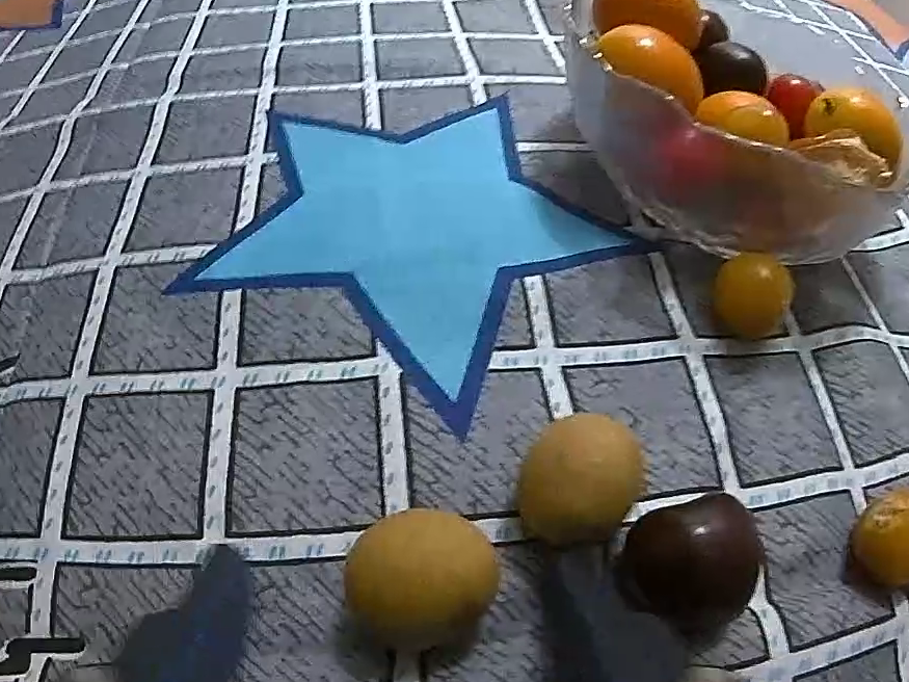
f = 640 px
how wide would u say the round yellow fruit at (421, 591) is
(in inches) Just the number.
1.0
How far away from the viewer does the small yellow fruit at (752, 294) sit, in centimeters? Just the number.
14.7
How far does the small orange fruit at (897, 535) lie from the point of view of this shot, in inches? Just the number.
4.3
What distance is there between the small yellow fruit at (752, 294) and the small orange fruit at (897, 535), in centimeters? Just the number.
7.1
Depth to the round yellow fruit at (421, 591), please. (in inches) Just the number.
4.0
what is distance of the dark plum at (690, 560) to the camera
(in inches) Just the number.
4.2
